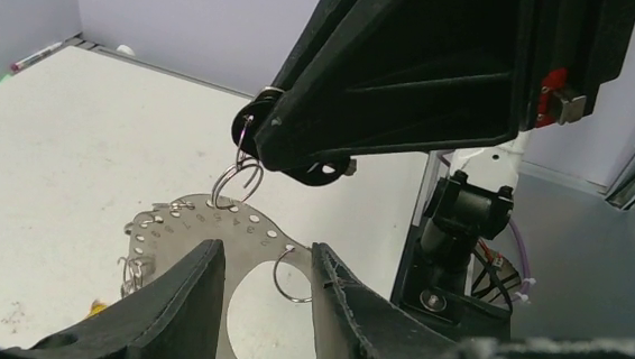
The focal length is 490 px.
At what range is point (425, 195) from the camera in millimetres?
720

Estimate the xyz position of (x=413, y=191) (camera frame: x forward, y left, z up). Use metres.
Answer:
(0.736, -0.141, -0.018)

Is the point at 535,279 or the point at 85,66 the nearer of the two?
the point at 535,279

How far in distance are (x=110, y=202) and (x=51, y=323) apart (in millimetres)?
186

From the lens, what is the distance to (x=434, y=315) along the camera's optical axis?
0.555 m

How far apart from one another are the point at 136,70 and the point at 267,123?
2.678ft

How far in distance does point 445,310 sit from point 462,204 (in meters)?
0.129

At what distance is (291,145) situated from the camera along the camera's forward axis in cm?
15.5

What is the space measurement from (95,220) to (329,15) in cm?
52.5

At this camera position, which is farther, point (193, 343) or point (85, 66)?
point (85, 66)

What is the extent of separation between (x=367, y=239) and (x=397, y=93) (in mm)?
508

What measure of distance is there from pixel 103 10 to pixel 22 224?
0.554 m

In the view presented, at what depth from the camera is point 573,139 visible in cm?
79.7

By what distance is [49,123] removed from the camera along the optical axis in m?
0.719

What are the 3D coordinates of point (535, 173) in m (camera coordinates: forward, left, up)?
(0.827, -0.359, 0.010)

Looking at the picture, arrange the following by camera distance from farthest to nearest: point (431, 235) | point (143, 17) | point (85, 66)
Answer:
point (143, 17) → point (85, 66) → point (431, 235)

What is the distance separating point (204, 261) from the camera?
0.118 metres

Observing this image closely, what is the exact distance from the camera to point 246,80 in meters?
0.932

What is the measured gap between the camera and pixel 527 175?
2.692 ft

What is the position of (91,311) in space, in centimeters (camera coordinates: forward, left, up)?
(48.5, 23.6, -13.7)

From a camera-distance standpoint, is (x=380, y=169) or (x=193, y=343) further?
(x=380, y=169)

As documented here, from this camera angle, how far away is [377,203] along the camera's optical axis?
700mm

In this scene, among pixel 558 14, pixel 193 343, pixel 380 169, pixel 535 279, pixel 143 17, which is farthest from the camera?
pixel 143 17
